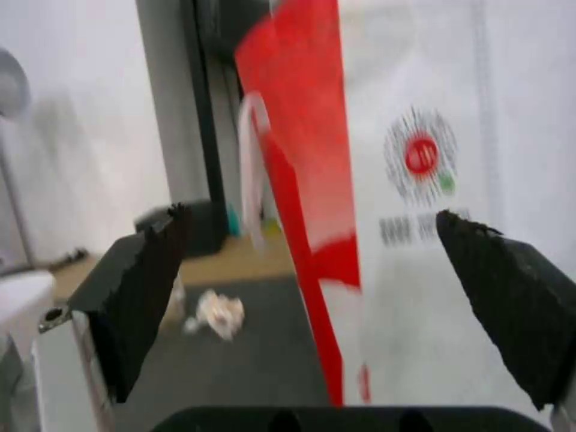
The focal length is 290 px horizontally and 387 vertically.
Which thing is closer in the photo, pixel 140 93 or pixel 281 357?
pixel 281 357

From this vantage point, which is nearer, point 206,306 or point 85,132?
point 206,306

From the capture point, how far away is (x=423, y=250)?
196 mm

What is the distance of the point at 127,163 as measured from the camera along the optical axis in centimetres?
89.4

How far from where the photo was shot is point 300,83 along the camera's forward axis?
0.195 meters

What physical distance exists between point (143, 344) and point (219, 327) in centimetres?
37.3

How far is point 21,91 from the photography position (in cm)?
77.2

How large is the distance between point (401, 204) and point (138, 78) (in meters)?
0.867

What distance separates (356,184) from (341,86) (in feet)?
0.162

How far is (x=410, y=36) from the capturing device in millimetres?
179

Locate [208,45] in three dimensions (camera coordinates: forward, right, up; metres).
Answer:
(0.930, -0.257, 0.406)

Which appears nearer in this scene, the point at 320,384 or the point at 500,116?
the point at 500,116

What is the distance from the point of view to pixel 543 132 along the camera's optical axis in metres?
0.180

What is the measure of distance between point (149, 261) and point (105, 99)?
3.116ft

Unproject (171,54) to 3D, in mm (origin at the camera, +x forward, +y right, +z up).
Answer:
(937, -376, 387)

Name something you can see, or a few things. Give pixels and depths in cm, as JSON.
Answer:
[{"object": "red-and-white takeout bag", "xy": [384, 180], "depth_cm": 19.5}, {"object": "crumpled white tissue", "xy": [219, 313], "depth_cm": 45.4}]

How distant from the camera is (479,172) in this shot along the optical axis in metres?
0.188

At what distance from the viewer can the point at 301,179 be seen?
0.212m
